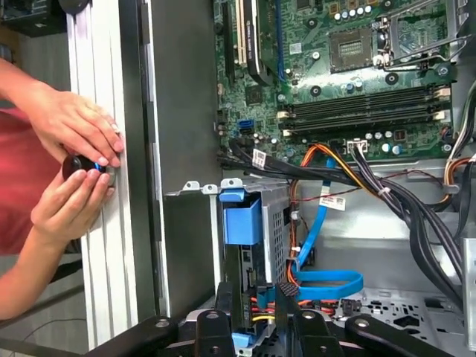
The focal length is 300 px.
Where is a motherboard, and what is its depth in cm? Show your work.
Position in the image: (341, 74)
Edge pixels: (218, 81), (451, 81)
Size in pixels = 451 - 218 = 233 px
Real size: about 24.6 cm
Depth = focal length * real size / size in pixels = 300 * 24.6 / 233 = 31.7 cm
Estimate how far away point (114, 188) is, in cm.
47.0
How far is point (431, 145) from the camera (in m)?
0.28
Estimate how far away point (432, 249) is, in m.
0.22
